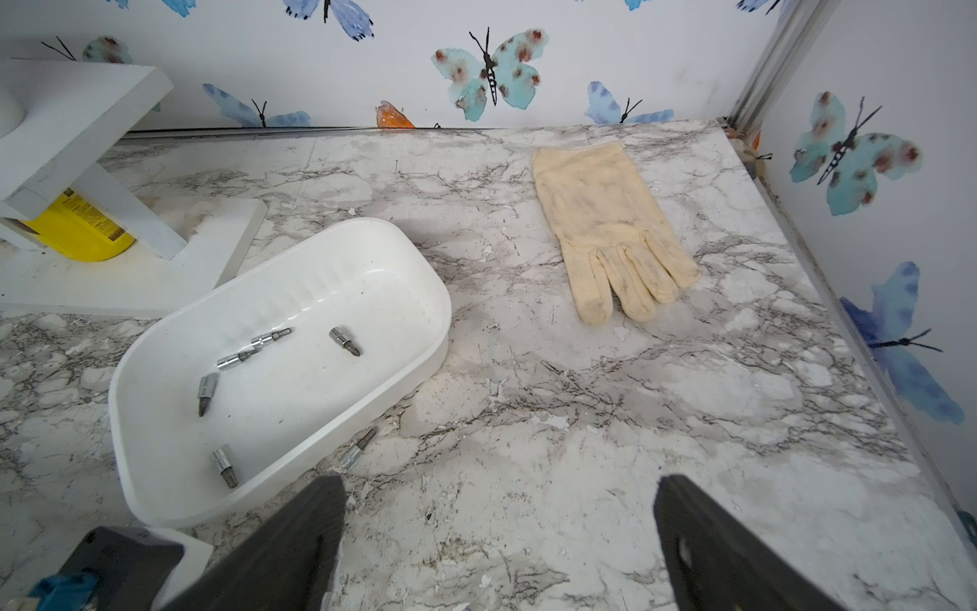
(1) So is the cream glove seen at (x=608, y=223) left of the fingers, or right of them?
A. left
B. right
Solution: B
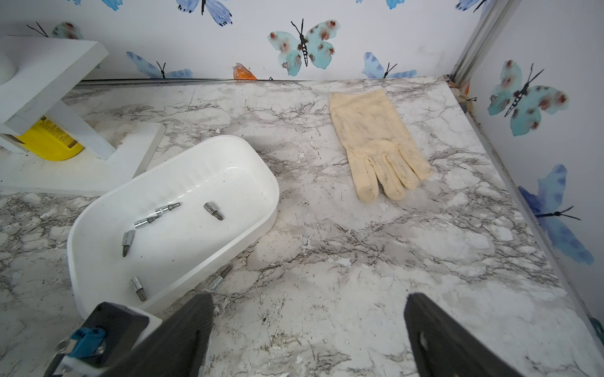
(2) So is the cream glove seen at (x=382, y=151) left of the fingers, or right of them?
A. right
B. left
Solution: A
